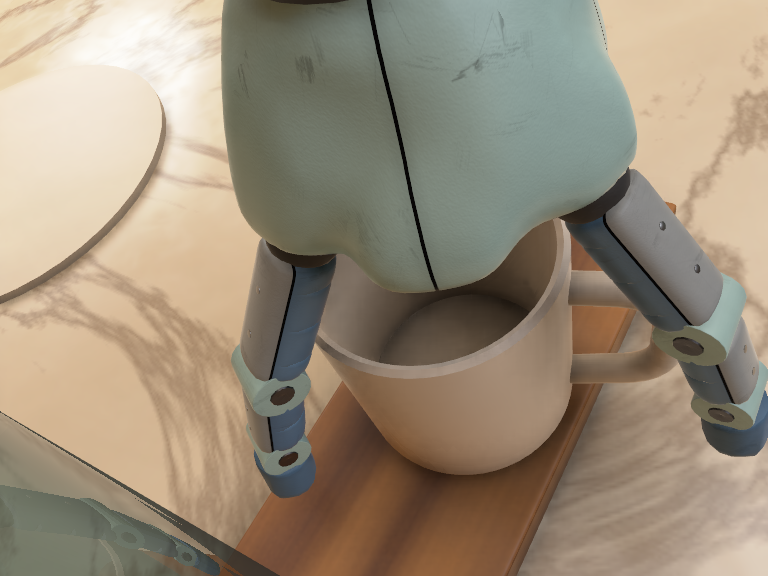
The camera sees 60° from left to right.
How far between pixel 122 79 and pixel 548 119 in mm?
481

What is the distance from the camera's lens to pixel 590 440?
0.277m

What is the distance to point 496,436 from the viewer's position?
0.229m

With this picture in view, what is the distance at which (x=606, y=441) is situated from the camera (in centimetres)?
27.5

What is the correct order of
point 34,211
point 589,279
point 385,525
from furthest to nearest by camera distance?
point 34,211
point 385,525
point 589,279

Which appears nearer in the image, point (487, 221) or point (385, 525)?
point (487, 221)

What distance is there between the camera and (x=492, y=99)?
0.110 m

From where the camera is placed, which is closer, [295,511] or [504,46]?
[504,46]

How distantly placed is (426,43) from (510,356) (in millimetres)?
106

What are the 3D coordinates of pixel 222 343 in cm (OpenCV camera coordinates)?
(-8.6, 2.9, 35.5)

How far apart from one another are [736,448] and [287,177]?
153 millimetres

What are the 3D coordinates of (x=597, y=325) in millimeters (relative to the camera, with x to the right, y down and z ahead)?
(90, 16, 283)

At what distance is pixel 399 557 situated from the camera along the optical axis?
0.250 metres

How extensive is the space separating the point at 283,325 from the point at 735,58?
0.335 m

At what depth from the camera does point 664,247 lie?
0.485 feet

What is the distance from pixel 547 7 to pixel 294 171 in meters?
0.053

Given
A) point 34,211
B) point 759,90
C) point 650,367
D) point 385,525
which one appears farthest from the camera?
point 34,211

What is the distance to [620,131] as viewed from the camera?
0.420 ft

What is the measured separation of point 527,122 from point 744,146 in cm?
28.1

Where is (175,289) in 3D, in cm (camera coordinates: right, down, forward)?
(-12.0, 0.1, 38.6)

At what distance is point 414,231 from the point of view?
12.2cm

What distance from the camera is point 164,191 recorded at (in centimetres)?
43.9

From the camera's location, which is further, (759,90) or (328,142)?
(759,90)
